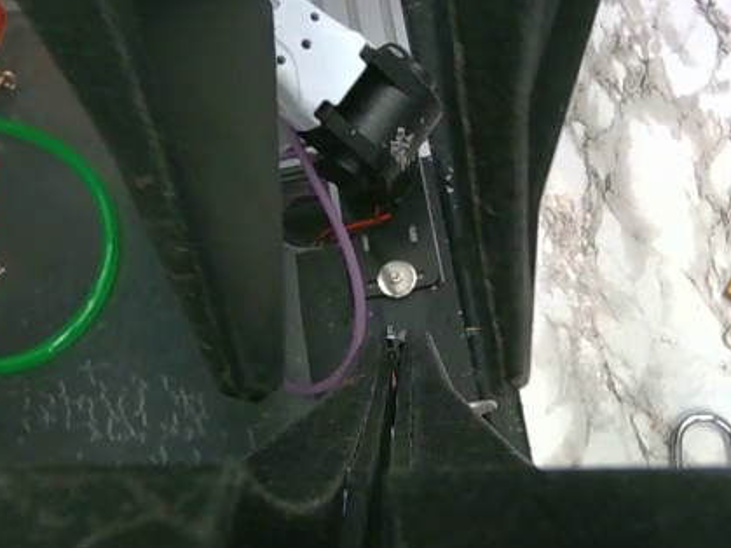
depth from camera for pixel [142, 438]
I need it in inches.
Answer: Depth: 21.5 in.
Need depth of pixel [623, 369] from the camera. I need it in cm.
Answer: Estimated at 49.2 cm.
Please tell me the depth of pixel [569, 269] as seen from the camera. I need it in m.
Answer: 0.519 m or so.
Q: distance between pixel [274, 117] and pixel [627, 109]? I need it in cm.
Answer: About 49.7 cm, straight-line.
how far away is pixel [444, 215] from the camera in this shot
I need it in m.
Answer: Depth: 0.561 m.
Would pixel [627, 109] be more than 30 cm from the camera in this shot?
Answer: Yes
